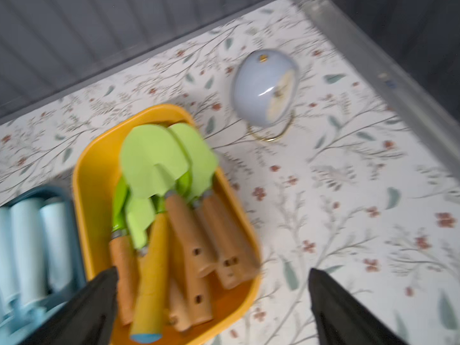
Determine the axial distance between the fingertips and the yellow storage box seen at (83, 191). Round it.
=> 6 inches.
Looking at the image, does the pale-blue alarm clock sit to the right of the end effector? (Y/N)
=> Y.
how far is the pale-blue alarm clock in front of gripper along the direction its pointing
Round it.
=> 7 inches.
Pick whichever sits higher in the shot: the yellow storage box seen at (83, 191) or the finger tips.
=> The yellow storage box seen at (83, 191).
